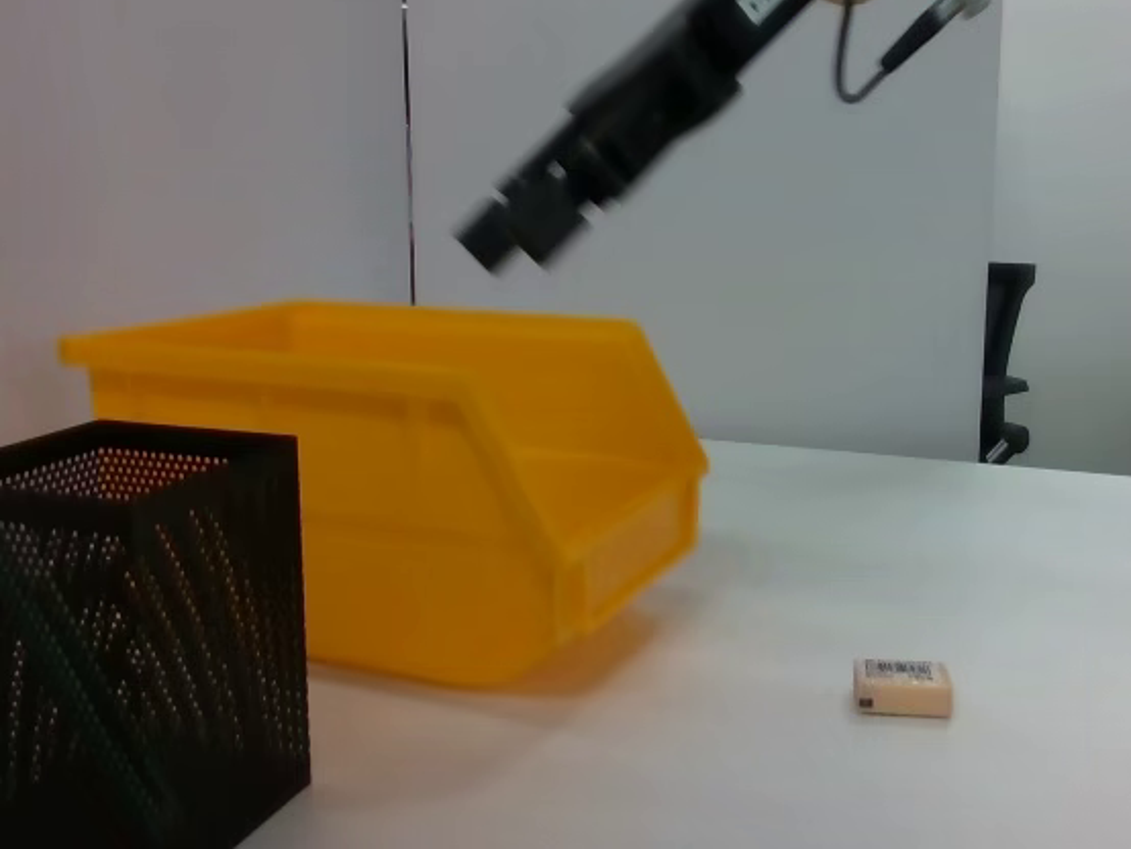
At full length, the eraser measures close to 0.033 meters.
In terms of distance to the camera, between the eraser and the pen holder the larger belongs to the eraser.
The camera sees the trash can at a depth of 0.432 meters.
